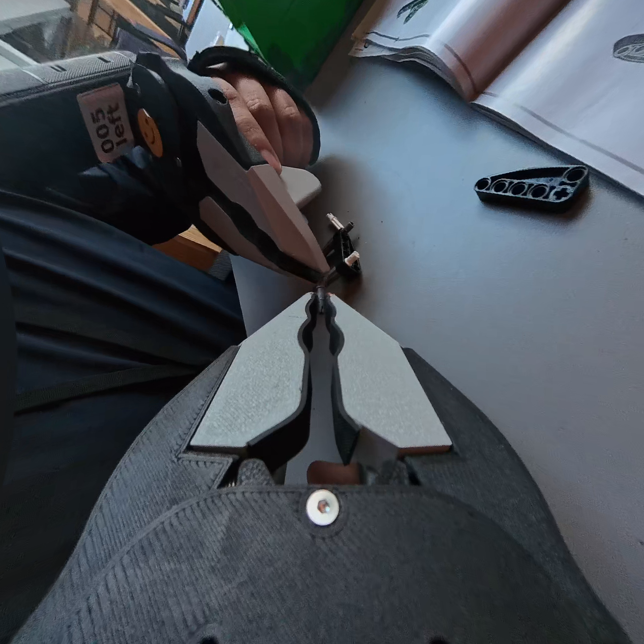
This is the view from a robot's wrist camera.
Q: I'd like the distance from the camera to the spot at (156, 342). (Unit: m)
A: 0.267 meters
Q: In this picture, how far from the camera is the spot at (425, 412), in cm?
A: 7.3 centimeters
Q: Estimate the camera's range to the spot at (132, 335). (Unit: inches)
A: 10.2 inches
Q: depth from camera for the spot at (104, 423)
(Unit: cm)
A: 21.8 centimeters
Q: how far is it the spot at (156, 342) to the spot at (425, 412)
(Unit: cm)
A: 27.3 centimeters
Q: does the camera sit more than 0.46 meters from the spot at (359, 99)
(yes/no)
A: no
